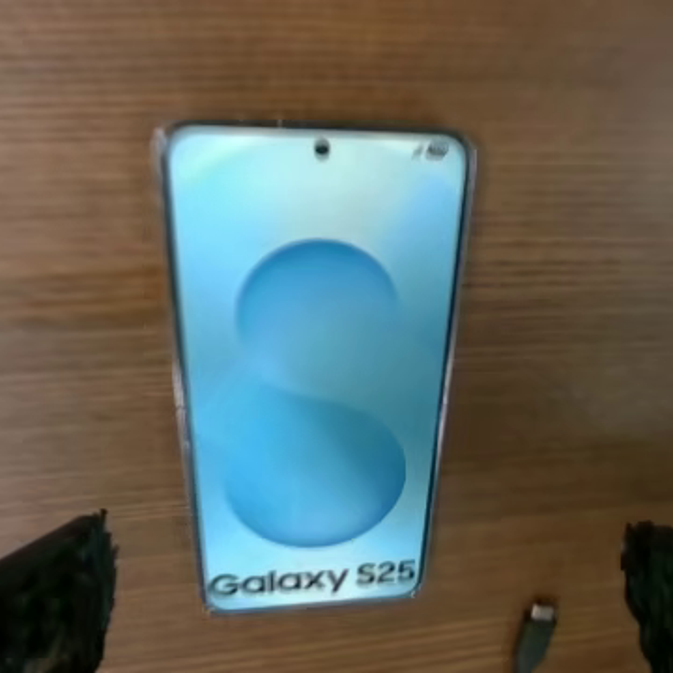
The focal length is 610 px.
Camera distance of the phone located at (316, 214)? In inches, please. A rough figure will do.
5 inches
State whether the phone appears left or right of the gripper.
Left
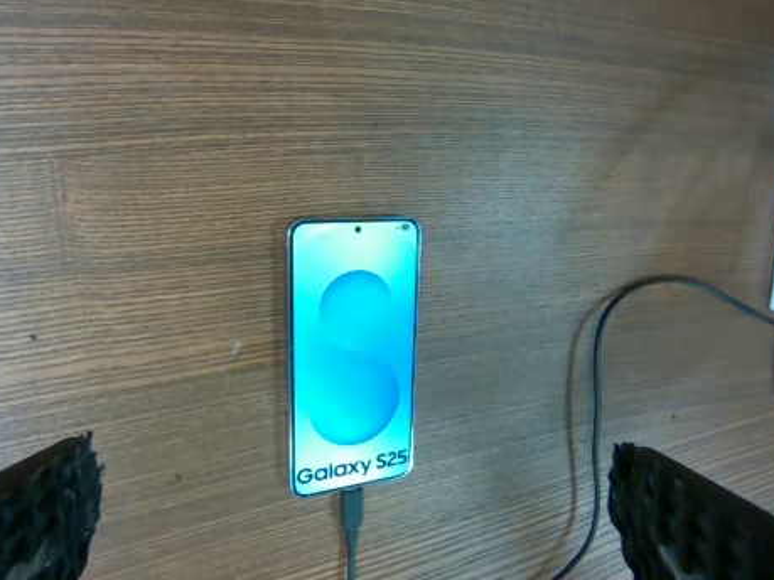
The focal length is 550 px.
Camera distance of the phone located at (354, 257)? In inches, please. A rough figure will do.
11 inches
